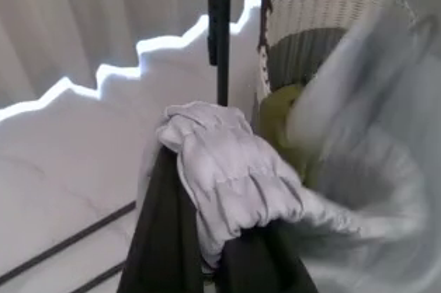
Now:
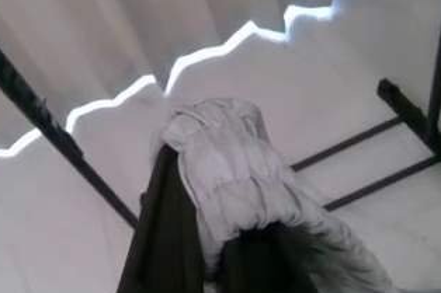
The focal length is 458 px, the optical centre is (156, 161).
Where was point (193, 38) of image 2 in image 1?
[6, 93]
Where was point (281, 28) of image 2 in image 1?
[94, 86]
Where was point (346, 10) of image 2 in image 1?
[152, 70]
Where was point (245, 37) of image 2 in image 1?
[60, 92]
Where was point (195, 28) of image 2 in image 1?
[9, 83]
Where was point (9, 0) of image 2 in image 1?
out of view
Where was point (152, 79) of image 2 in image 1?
out of view
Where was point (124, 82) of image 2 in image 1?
out of view
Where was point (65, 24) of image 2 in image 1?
out of view
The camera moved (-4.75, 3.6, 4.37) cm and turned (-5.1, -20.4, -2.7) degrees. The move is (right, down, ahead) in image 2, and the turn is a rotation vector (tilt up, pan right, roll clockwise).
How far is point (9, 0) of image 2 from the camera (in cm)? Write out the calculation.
In image 1: out of view, so can't triangulate
Depth: about 123.3 cm
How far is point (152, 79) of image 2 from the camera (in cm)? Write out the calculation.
In image 1: out of view, so can't triangulate
Depth: about 150.6 cm
